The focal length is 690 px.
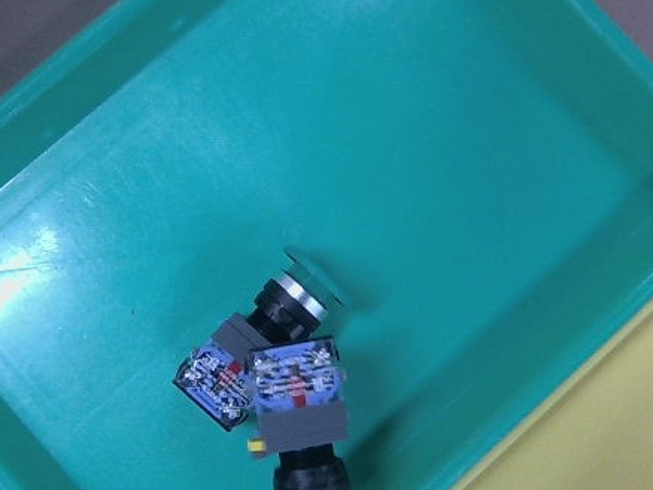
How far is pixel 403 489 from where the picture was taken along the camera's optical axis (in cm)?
29.4

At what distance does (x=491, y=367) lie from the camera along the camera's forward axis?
1.036 ft

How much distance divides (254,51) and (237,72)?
0.013 m

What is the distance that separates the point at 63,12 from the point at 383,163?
0.166 m

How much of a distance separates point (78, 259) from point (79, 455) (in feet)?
0.288

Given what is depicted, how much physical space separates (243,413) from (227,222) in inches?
3.50

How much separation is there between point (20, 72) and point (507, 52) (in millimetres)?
231

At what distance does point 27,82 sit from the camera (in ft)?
0.968

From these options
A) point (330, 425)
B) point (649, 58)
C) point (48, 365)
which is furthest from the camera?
point (649, 58)

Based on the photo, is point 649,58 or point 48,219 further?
point 649,58

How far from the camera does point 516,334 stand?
320mm

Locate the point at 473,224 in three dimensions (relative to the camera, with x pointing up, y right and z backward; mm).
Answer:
(10, 69, -330)

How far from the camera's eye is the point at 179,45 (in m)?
0.324

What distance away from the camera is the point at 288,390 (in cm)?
27.1

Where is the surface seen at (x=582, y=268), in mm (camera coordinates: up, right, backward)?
(-11, 119, -328)

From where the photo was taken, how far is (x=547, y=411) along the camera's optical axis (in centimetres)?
32.4

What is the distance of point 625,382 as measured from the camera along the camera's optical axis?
0.330m

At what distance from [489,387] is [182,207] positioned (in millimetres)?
161

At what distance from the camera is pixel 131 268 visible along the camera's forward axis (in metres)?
0.311

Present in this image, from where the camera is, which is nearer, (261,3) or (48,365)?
(48,365)

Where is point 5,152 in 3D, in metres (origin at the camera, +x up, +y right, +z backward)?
(0.041, -0.142, -0.300)

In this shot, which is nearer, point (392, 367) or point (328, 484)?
point (328, 484)

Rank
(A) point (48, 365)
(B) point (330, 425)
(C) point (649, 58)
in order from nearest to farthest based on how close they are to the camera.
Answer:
1. (B) point (330, 425)
2. (A) point (48, 365)
3. (C) point (649, 58)
